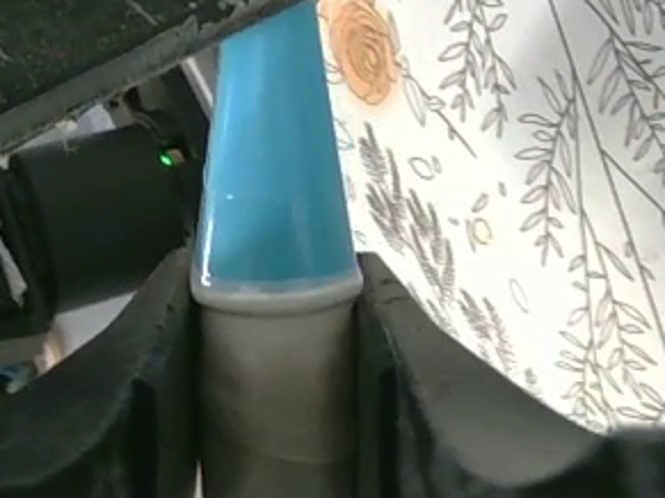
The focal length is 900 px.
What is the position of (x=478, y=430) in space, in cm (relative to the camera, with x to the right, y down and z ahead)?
(1.2, 1.5, 7.8)

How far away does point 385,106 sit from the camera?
0.23 meters

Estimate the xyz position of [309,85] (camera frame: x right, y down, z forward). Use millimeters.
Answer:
(-3, -21, 114)

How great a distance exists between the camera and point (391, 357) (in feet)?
0.33

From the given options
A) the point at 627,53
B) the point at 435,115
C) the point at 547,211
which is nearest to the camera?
the point at 627,53

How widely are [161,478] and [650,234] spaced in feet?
0.35

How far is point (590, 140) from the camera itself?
0.554 ft

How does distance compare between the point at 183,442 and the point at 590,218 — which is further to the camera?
the point at 590,218

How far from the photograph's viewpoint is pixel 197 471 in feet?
0.41

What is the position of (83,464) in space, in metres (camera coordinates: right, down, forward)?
(-0.018, 0.015, 0.064)

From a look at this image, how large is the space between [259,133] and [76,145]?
0.22 m

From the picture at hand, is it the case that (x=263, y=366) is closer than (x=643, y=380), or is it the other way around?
(x=263, y=366)

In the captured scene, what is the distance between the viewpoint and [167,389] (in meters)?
0.10

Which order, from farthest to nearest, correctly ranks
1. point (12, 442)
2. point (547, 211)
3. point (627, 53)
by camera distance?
point (547, 211) > point (627, 53) > point (12, 442)

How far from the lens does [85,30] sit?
106mm

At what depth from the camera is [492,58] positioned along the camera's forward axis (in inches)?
7.30

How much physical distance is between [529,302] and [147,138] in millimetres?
174

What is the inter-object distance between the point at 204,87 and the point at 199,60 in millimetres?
10

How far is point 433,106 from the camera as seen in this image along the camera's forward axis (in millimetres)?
208

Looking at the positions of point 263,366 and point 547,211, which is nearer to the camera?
point 263,366

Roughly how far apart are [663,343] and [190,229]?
194mm

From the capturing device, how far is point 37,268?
11.65 inches

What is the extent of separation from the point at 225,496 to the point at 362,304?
0.03m
